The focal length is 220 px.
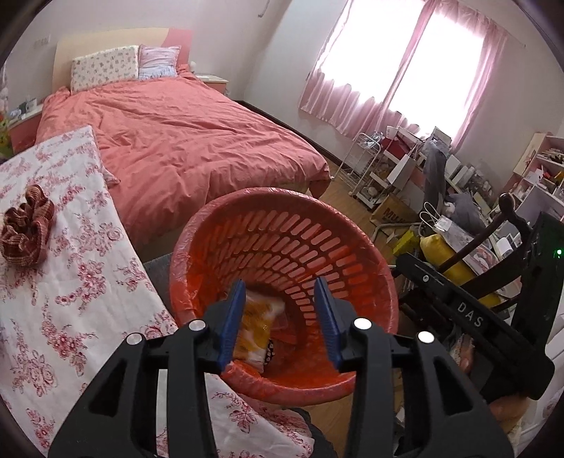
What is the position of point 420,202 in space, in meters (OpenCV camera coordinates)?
(1.163, -0.234, 1.534)

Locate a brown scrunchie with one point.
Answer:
(25, 229)

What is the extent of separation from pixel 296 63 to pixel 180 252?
2.91 metres

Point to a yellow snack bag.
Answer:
(255, 325)

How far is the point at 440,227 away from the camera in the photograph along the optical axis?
74.5 cm

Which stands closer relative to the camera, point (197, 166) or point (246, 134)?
point (197, 166)

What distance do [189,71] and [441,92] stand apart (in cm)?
259.4

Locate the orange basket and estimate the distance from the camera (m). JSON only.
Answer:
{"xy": [282, 218], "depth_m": 0.353}

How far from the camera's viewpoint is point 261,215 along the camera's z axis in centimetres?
33.6

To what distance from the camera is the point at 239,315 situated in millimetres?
95

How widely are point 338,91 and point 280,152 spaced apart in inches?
66.17

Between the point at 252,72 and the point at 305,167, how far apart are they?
8.428 ft

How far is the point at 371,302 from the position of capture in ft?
0.94

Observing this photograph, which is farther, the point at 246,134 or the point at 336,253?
the point at 246,134

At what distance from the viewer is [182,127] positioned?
91.2 centimetres

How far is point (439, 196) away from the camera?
94.3 centimetres

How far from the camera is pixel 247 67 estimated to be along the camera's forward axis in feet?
8.06

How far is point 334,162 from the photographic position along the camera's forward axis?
8.046ft

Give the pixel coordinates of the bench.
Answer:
(63, 282)

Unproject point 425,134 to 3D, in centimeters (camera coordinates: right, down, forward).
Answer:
(140.8, -93.2, 162.3)

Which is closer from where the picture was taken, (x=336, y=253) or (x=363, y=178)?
(x=336, y=253)
